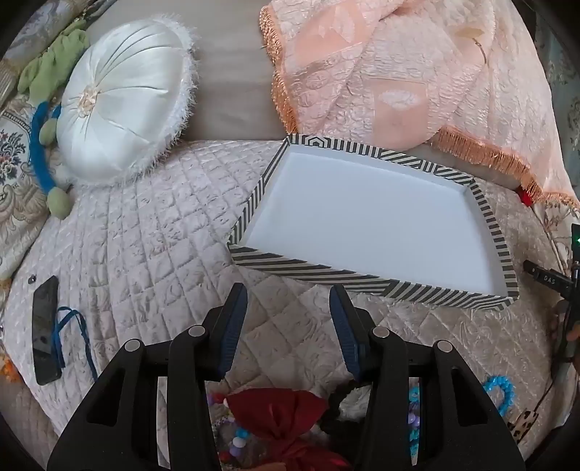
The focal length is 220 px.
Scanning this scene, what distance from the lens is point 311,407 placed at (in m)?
0.118

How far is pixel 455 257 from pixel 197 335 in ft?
0.937

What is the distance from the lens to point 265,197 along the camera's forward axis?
27.6 centimetres

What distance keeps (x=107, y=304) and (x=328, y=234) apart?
0.876 ft

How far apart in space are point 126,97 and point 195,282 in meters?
0.328

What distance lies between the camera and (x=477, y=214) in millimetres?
251

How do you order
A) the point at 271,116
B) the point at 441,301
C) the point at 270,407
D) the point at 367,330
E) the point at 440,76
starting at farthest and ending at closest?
the point at 271,116, the point at 440,76, the point at 441,301, the point at 270,407, the point at 367,330

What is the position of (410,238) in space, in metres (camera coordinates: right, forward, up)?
(0.148, 0.240, -0.001)

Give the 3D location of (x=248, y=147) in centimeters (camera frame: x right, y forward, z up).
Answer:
(-7.6, 40.6, 17.5)

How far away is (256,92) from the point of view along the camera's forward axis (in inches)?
14.61

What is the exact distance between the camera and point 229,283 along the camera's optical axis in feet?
0.694

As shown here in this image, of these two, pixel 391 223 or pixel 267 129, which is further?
pixel 267 129

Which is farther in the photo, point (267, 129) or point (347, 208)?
point (267, 129)

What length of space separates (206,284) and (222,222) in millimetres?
85

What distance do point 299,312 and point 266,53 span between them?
430 mm

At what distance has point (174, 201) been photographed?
0.960 feet

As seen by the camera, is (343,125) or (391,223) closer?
(391,223)

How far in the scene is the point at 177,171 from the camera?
1.118 ft

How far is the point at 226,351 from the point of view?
7.4cm

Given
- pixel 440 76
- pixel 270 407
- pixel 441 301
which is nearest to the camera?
pixel 270 407

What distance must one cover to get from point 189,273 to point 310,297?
0.416 ft

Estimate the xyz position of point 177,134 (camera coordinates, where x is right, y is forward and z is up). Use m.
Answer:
(-0.184, 0.317, 0.174)

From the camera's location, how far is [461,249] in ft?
0.745
